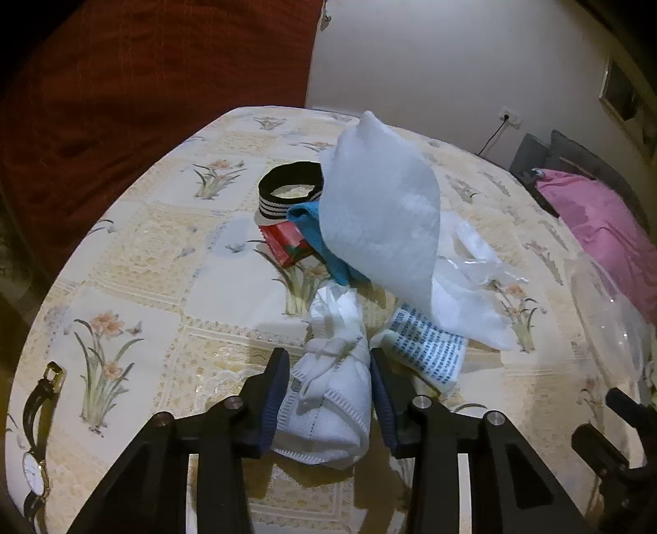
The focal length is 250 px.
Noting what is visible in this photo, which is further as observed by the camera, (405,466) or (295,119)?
(295,119)

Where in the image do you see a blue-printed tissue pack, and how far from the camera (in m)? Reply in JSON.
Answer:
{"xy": [427, 349], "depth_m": 0.122}

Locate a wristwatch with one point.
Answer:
[37, 431]

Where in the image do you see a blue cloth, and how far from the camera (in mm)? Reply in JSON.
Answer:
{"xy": [312, 230], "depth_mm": 145}

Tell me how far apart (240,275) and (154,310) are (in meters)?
0.06

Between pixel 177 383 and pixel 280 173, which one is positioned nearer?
pixel 177 383

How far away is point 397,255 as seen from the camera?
0.373ft

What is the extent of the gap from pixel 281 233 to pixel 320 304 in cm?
6.8

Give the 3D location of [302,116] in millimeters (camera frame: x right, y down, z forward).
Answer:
(-51, -320, 385)

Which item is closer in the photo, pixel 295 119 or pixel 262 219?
pixel 262 219

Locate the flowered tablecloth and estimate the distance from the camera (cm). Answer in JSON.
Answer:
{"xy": [164, 255], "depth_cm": 15.5}

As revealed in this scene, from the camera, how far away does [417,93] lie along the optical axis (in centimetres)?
121.2

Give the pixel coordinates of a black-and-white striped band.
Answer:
[288, 189]

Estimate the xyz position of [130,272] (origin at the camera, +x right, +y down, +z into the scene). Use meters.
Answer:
(-0.143, -0.012, 0.140)

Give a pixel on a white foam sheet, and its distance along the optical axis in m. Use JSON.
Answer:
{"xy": [382, 214], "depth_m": 0.111}

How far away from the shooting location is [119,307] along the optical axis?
4.84 inches

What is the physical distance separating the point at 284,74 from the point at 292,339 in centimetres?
134.8

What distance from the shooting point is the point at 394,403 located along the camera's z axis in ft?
0.26

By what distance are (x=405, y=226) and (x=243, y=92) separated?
3.040ft

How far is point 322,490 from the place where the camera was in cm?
9.1

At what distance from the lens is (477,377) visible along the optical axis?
0.14 m

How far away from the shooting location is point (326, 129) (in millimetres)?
350

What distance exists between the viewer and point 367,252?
0.12 m
